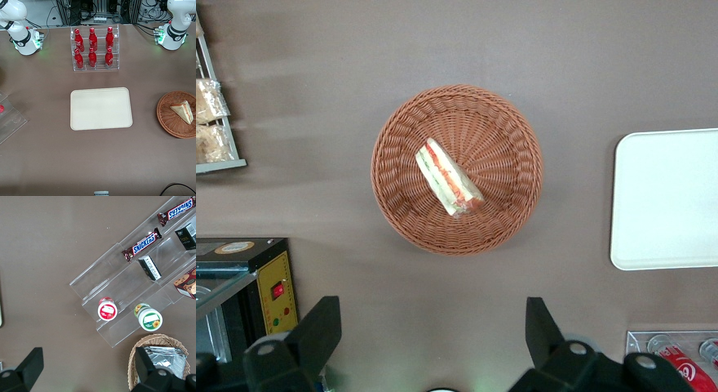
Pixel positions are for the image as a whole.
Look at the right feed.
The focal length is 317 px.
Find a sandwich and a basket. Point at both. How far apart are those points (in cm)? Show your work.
Sandwich: pixel (449, 177), depth: about 49.7 cm
Basket: pixel (391, 188), depth: about 57.6 cm
Offset across the image: about 10.7 cm
Depth offset = 57.6 - 49.7 = 7.9 cm
Distance = sqrt(offset across the image^2 + depth offset^2) = sqrt(10.7^2 + 7.9^2) = 13.3 cm
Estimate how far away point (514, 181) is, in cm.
57.8
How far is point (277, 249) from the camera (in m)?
0.600
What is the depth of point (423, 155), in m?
0.535
